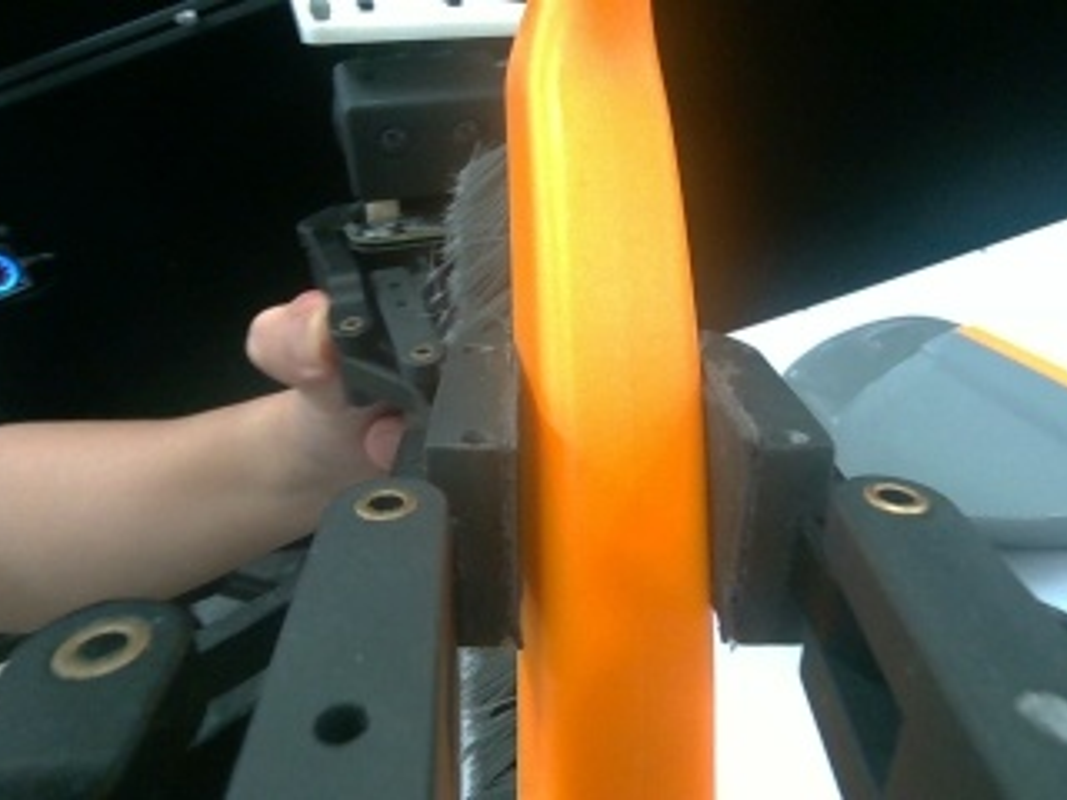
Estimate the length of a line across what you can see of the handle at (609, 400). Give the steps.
True span ≈ 2.2 cm
Edge pixels: (523, 402), (703, 398)
Apparent span = √((703 − 523)² + (402 − 398)²) = 180 px
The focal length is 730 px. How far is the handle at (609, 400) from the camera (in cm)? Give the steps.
Depth = focal length × true span ÷ apparent span = 730 × 2.2 ÷ 180 = 8.9 cm
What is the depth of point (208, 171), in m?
0.952
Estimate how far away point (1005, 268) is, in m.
0.447
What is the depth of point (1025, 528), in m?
0.252
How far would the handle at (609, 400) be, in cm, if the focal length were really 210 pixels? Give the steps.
Depth = focal length × true span ÷ apparent span = 210 × 2.2 ÷ 180 = 2.6 cm
